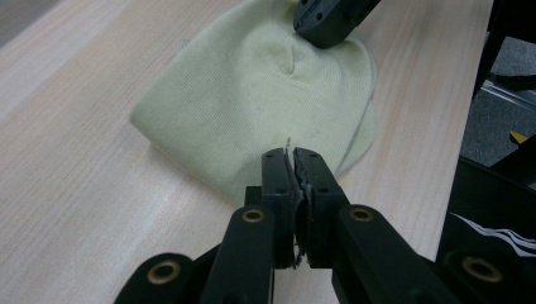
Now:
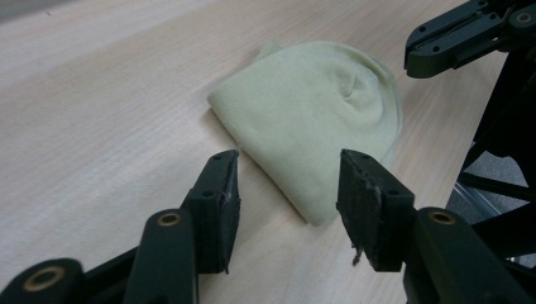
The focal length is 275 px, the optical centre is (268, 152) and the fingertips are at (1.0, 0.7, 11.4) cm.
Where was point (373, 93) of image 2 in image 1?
[320, 58]
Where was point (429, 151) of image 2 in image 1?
[422, 91]
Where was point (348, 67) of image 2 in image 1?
[280, 40]
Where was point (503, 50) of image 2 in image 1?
out of view
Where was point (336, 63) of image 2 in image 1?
[265, 40]
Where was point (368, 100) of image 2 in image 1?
[316, 68]
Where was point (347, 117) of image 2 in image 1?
[297, 94]
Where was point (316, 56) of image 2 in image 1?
[237, 40]
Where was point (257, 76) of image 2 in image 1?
[173, 87]
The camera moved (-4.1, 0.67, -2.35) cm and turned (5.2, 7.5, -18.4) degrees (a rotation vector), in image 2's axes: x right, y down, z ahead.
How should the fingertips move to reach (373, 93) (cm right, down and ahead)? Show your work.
Match in image 1: (320, 58)
Lens distortion: small
Without the rotation = (320, 58) rotated by (-5.2, -7.5, 18.4) degrees = (305, 101)
Disparity in x = 305 - 373 = -68 px
Pixels from centre = 305 - 268 = 37 px
Depth = (focal length · move right - pixels from centre · move ahead) / disparity = (275 · (-4.1) - 37 · (-2.35)) / (-68) = (-1127.5 - (-86.95)) / (-68) = -1040.55 / (-68) = 15.3 cm
Right of the camera = (x - centre x) · depth / focal length = (373 - 268) · 15.3 / 275 = 5.8 cm
Down from the camera = (y - centre y) · depth / focal length = (93 - 152) · 15.3 / 275 = -3.3 cm
From the fingertips = (right, down, depth) - fingertips = (5.8, -3.3, 15.3) - (1.0, 0.7, 11.4) = (4.8, -4.0, 3.9) cm
Between the fingers? no
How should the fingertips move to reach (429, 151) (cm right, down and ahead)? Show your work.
Match in image 1: (422, 91)
Lens distortion: small
Without the rotation = (422, 91) rotated by (-5.2, -7.5, 18.4) degrees = (384, 162)
Disparity in x = 384 - 429 = -45 px
Pixels from centre = 384 - 268 = 116 px
Depth = (focal length · move right - pixels from centre · move ahead) / disparity = (275 · (-4.1) - 116 · (-2.35)) / (-45) = (-1127.5 - (-272.6)) / (-45) = -854.9 / (-45) = 19.0 cm
Right of the camera = (x - centre x) · depth / focal length = (429 - 268) · 19.0 / 275 = 11.1 cm
Down from the camera = (y - centre y) · depth / focal length = (151 - 152) · 19.0 / 275 = -0.1 cm
From the fingertips = (right, down, depth) - fingertips = (11.1, -0.1, 19.0) - (1.0, 0.7, 11.4) = (10.1, -0.8, 7.6) cm
Between the fingers? no
